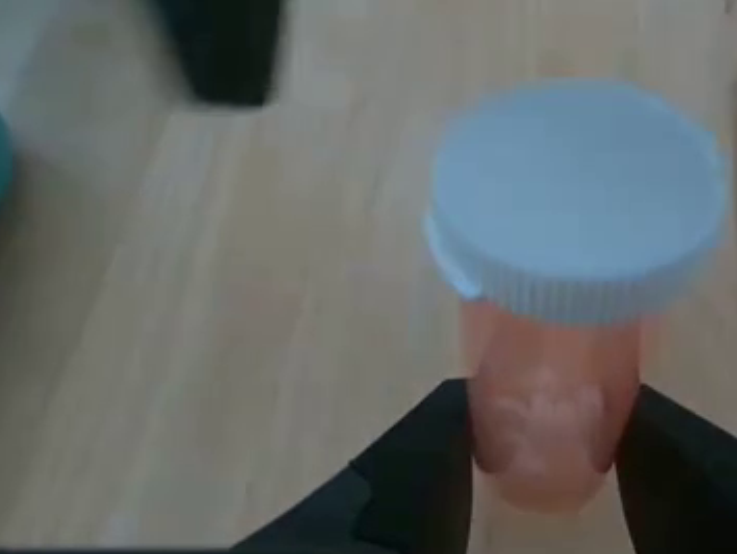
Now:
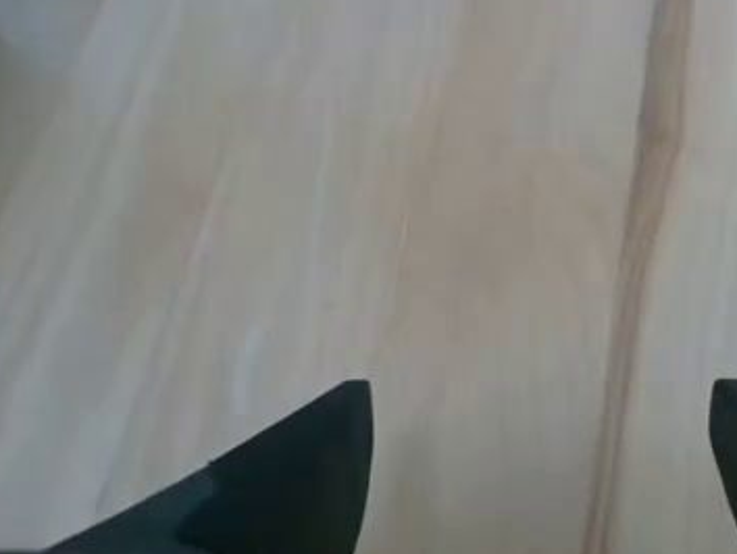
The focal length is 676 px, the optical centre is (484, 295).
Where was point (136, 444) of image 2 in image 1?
out of view
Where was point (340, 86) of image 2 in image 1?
[420, 195]
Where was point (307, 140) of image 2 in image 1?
[392, 254]
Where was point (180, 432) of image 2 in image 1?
out of view
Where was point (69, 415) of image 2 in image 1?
out of view
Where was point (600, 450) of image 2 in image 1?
out of view
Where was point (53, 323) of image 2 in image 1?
[133, 473]
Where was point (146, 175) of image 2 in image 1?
[224, 303]
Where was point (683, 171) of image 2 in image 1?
out of view
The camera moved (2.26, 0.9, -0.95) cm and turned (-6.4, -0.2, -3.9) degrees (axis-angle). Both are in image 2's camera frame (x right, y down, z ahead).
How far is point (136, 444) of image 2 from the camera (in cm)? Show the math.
Match in image 1: out of view, so can't triangulate
Depth ≈ 13.4 cm
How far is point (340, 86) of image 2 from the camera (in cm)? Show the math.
Match in image 1: (420, 195)
Lens distortion: small
Corrected for the turn = (420, 195) rotated by (6.4, 0.2, 3.9) degrees = (431, 112)
Parallax in x = 431 - 340 = 91 px
Pixels from centre = 431 - 484 = -53 px
Depth = (focal length · move right - pixels from centre · move ahead) / parallax = (676 · 2.26 - (-53) · (-0.95)) / 91 = (1527.76 - 50.35) / 91 = 1477.41 / 91 = 16.2 cm
